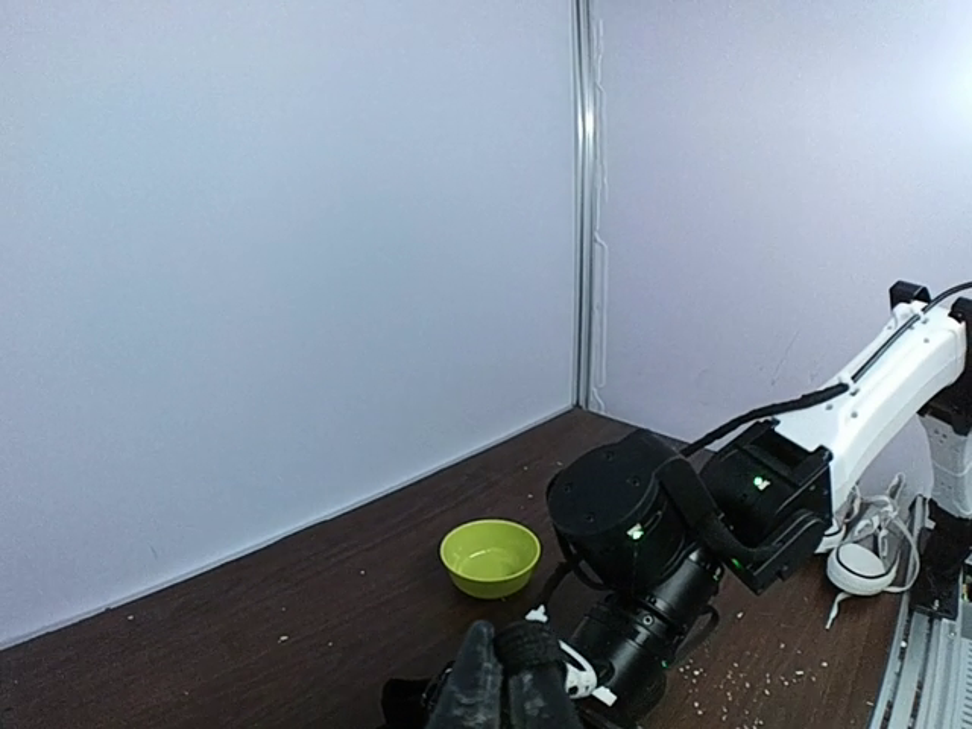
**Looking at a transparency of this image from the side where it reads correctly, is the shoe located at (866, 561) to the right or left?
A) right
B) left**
A

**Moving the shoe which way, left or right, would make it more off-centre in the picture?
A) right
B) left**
A

